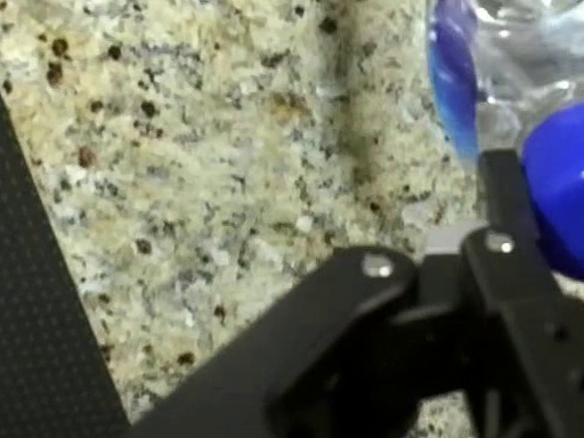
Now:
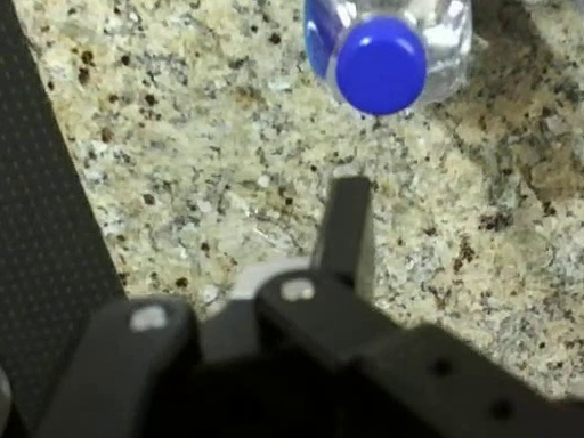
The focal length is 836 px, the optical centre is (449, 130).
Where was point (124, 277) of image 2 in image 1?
[108, 351]
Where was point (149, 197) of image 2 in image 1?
[145, 244]
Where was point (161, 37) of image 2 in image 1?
[166, 20]
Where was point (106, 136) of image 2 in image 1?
[85, 158]
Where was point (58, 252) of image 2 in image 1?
[44, 280]
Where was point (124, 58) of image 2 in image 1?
[113, 50]
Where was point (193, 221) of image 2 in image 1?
[204, 277]
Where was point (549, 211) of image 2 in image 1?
out of view
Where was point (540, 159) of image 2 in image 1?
out of view
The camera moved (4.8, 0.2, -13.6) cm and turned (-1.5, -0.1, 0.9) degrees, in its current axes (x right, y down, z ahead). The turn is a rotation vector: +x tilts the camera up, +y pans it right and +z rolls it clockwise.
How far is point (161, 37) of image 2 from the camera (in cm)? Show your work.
In image 1: (166, 20)
Lens distortion: small
Corrected for the turn = (166, 20) rotated by (1.5, 0.1, -0.9) degrees = (165, 2)
Disparity in y = 2 − 37 = -35 px
Pixels from centre = 2 − 130 = -128 px
Depth = (focal length × move down − pixels from centre × move ahead) / disparity = (836 × 0.2 − (-128) × (-13.6)) / (-35) = (167.2 − 1740.8) / (-35) = -1573.6 / (-35) = 45.0 cm
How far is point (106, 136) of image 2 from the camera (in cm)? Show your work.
In image 1: (85, 158)
Lens distortion: small
Corrected for the turn = (85, 158) rotated by (1.5, 0.1, -0.9) degrees = (87, 142)
Disparity in x = 87 − 106 = -19 px
Pixels from centre = 87 − 449 = -362 px
Depth = (focal length × move right − pixels from centre × move ahead) / disparity = (836 × 4.8 − (-362) × (-13.6)) / (-19) = (4012.8 − 4923.2) / (-19) = -910.4 / (-19) = 47.9 cm
